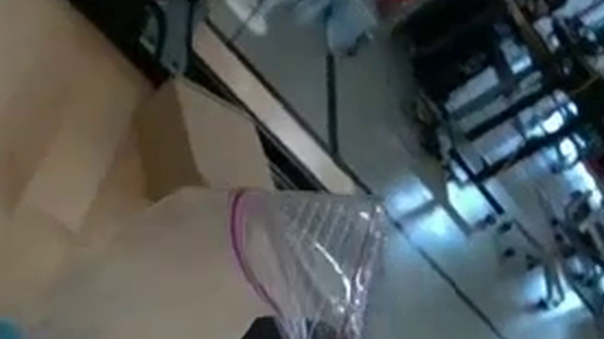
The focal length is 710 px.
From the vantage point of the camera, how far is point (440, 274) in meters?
3.52

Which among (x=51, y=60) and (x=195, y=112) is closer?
(x=51, y=60)

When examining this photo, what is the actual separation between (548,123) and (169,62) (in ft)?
13.25

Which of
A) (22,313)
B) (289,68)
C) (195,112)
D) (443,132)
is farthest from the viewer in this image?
(443,132)

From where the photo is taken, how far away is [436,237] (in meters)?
3.71

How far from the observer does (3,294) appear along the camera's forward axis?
1.257 ft

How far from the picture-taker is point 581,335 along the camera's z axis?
14.302ft

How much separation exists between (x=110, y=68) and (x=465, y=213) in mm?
3832

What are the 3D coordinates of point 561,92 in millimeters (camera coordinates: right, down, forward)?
(1451, -424, 4262)

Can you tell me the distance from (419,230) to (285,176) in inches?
114.18

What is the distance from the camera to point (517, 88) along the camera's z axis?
14.384ft

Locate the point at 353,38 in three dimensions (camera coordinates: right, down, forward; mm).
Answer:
(281, -744, 4203)

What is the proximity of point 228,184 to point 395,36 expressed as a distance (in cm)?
434.5

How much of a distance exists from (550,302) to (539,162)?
0.85 meters

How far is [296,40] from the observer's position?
3678 mm

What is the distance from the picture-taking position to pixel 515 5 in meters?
4.31

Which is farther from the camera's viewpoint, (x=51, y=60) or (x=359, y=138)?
(x=359, y=138)

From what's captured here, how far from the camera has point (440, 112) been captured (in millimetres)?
4642

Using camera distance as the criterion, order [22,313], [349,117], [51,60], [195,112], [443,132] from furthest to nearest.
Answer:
[443,132] → [349,117] → [195,112] → [51,60] → [22,313]

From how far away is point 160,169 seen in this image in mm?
553

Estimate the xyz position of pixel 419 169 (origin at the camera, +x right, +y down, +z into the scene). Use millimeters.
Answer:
(638, 7, 4076)

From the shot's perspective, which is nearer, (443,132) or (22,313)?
(22,313)

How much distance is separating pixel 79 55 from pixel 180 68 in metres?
0.10
